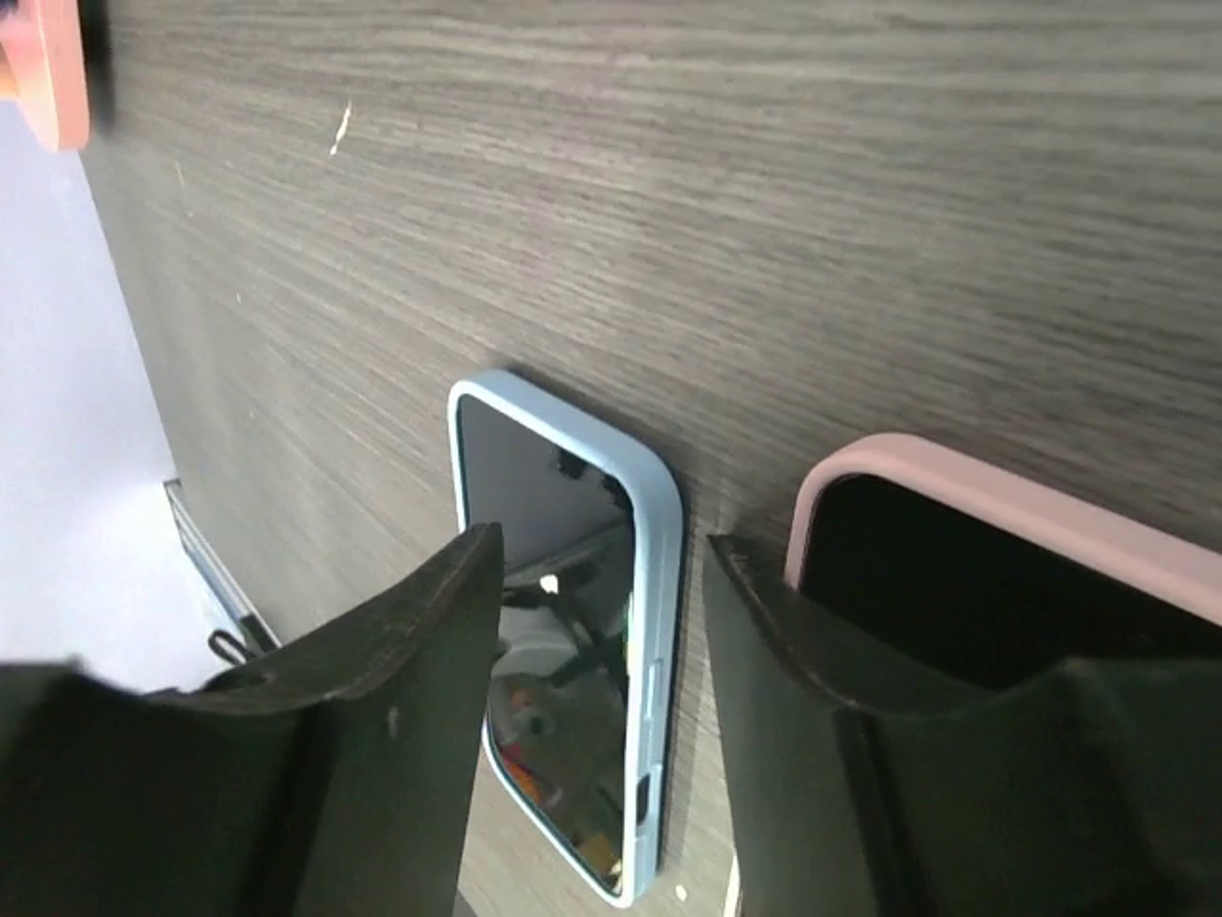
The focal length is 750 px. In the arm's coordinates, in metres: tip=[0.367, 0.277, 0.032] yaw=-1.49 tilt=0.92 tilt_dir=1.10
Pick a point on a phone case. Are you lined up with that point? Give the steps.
Phone case: at (506, 392)
Spot straight below the gripper: (625, 535)
Offset right in the picture ≈ -0.044 m
Offset up in the picture ≈ 0.018 m
Picture right, in the arm's axes = (cos(yaw), sin(yaw)) = (cos(-1.49), sin(-1.49)) = (0.081, -0.997)
Picture up, in the arm's axes = (-sin(yaw), cos(yaw)) = (0.997, 0.081)
Move = offset right · picture right + offset up · picture up = -0.044 · (0.081, -0.997) + 0.018 · (0.997, 0.081) = (0.014, 0.045) m
Target = tip + move = (0.367, 0.277) + (0.014, 0.045) = (0.381, 0.322) m
Distance to move = √(0.014² + 0.045²) = 0.047 m
Lined up (within 0.02 m)? 0.047 ≥ 0.02, so no
